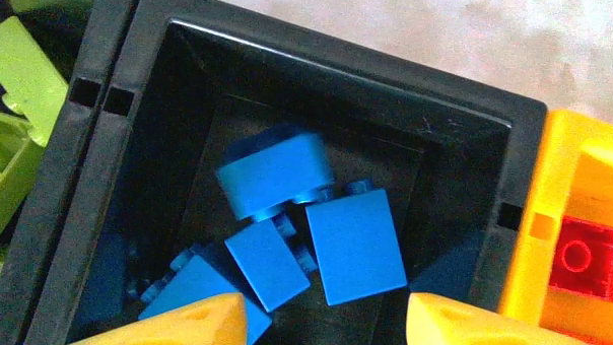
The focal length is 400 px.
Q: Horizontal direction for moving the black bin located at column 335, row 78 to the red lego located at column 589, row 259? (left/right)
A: Right.
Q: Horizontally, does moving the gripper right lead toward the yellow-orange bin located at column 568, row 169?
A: Yes.
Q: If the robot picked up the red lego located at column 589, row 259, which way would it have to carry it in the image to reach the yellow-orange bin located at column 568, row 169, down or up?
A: Up.
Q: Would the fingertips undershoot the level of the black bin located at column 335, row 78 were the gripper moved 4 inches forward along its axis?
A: No.
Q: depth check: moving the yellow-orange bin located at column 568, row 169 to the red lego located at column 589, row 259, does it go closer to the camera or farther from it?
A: Farther.
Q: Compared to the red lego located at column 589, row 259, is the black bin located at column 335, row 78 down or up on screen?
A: Up.
